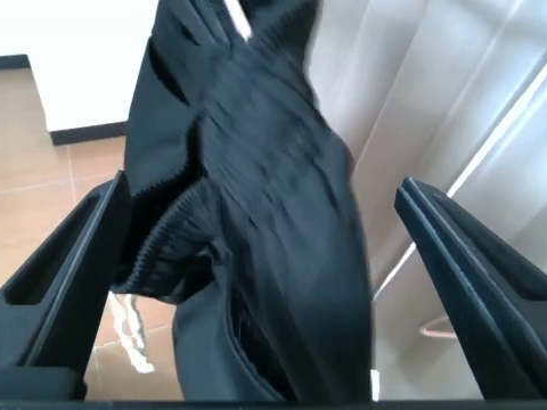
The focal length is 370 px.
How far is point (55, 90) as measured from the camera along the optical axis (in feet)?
5.113

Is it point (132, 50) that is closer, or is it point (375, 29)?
point (375, 29)

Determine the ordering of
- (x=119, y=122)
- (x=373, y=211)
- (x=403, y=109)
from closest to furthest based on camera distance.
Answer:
(x=403, y=109)
(x=373, y=211)
(x=119, y=122)

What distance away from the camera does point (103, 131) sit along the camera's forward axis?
1.809m

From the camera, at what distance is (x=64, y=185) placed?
158.6 centimetres

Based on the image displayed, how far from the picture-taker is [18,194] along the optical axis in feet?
4.908

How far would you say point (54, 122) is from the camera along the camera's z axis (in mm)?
1656

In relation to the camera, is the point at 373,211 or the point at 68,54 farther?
the point at 68,54

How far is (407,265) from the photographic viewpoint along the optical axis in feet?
3.082

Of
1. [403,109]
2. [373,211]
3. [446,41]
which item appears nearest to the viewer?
[446,41]

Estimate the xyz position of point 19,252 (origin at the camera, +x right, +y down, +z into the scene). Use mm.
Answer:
(-967, 181, 1315)

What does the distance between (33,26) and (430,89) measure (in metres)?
1.465

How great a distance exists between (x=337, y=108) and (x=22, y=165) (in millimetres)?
1461

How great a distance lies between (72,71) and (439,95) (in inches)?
58.08

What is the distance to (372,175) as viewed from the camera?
101.4cm

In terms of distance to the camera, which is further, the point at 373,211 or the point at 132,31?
the point at 132,31

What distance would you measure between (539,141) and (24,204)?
67.12 inches

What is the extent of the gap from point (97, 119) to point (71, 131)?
142 millimetres

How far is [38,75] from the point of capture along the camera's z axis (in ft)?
4.867

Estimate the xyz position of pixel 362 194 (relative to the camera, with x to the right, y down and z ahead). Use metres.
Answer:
(0.248, -0.030, 1.061)

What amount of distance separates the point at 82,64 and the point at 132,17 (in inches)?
11.77

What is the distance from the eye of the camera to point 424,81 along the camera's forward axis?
0.797m

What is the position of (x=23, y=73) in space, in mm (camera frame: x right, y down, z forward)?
(-1531, -809, 2108)
